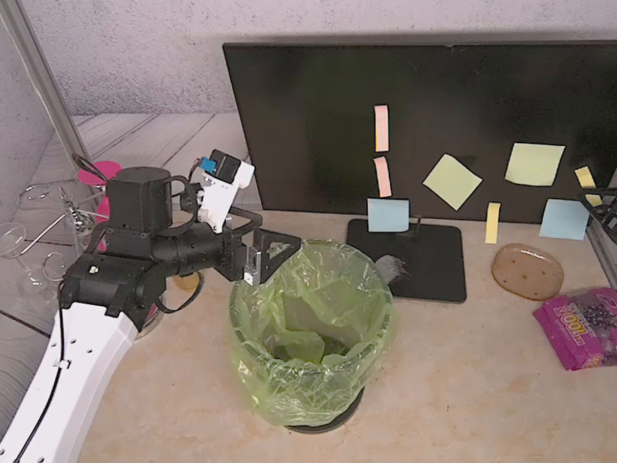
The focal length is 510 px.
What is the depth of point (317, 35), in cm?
95.2
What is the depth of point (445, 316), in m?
1.04
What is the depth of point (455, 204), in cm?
88.8
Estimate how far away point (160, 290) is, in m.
0.54
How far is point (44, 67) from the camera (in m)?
0.97
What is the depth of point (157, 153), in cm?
115.7
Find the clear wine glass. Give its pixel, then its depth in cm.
(9, 238), 80.3 cm
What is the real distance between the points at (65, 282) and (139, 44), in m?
0.62
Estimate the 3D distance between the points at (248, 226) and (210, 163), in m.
0.14
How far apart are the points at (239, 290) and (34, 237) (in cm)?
33.4
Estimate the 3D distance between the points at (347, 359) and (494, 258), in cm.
57.1
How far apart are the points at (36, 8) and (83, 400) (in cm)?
78.4
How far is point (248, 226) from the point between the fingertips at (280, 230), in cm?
5.2
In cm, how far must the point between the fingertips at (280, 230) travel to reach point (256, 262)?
10.5
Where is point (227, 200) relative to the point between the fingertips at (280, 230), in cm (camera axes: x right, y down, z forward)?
-5.6, -3.2, -8.7
